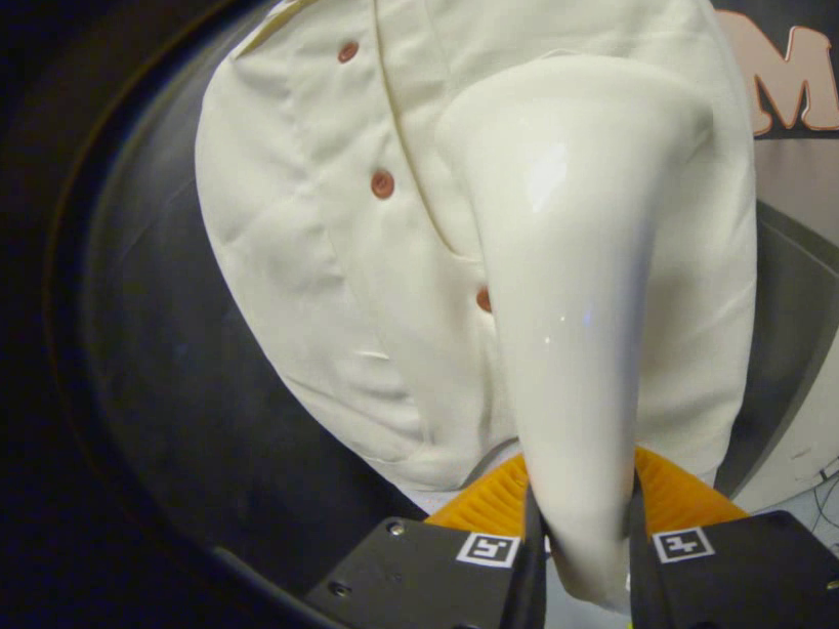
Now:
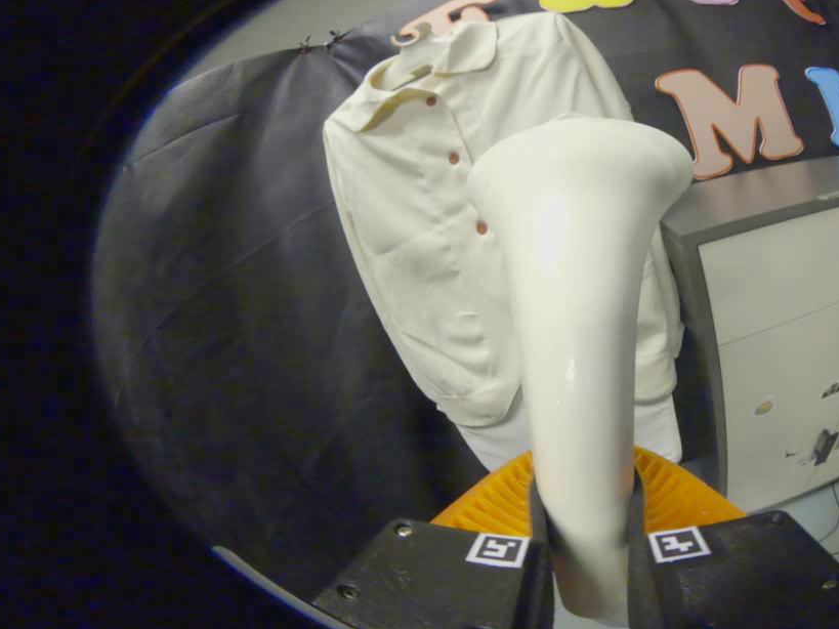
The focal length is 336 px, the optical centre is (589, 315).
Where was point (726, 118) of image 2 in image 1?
[772, 72]
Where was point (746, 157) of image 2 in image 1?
[787, 121]
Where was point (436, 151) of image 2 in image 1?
[323, 49]
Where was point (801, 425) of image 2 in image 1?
[821, 459]
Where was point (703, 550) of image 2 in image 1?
on the gripper
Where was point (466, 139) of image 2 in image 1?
[388, 11]
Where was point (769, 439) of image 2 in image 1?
[786, 476]
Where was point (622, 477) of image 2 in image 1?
on the gripper
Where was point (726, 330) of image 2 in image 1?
[817, 390]
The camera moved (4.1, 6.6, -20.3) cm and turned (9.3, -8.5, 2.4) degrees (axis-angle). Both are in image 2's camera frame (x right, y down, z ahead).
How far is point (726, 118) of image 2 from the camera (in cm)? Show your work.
In image 1: (772, 72)
Lens distortion: too large to triangulate
Estimated depth ≈ 57.7 cm
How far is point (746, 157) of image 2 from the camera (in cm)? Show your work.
In image 1: (787, 121)
Lens distortion: too large to triangulate
Estimated depth ≈ 63.0 cm
